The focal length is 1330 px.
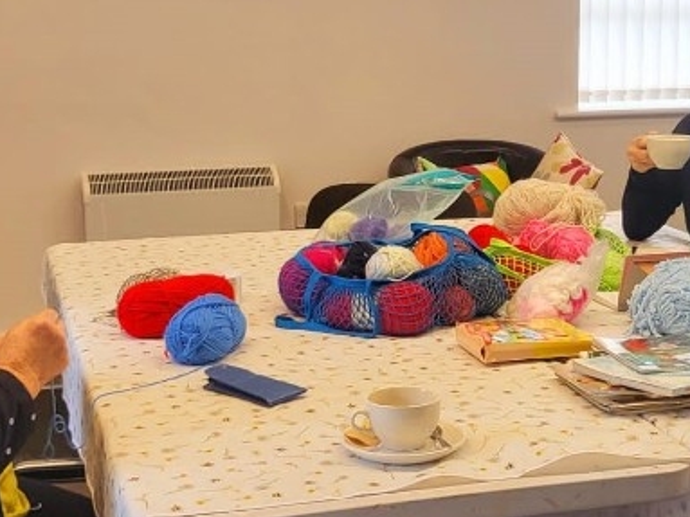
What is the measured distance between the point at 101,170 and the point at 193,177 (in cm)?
30

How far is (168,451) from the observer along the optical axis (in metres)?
1.55

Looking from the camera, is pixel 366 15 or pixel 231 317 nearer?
pixel 231 317

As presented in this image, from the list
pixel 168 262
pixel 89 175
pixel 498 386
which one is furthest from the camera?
pixel 89 175

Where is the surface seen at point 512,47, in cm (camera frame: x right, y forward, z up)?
(59, 464, 74)

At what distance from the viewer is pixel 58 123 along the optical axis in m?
4.30

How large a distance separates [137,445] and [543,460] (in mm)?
470

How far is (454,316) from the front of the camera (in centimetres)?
208

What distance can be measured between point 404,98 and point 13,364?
302cm

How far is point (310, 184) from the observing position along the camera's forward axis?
14.9ft

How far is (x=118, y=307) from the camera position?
213 centimetres

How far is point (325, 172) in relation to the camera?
179 inches

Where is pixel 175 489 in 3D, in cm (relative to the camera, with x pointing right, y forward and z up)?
(-18, 143, -24)

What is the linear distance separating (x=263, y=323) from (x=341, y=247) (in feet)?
0.60

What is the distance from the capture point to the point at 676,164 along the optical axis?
244 cm

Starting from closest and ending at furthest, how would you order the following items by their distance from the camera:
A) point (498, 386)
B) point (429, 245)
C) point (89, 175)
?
point (498, 386) < point (429, 245) < point (89, 175)

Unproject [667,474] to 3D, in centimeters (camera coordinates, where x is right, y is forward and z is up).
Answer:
(35, 145, -24)

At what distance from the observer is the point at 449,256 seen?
2.09 meters

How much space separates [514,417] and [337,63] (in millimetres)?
2983

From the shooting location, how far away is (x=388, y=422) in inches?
57.7

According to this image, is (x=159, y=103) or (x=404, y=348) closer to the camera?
(x=404, y=348)

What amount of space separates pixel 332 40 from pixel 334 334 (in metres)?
2.55

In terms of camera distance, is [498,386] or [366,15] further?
[366,15]
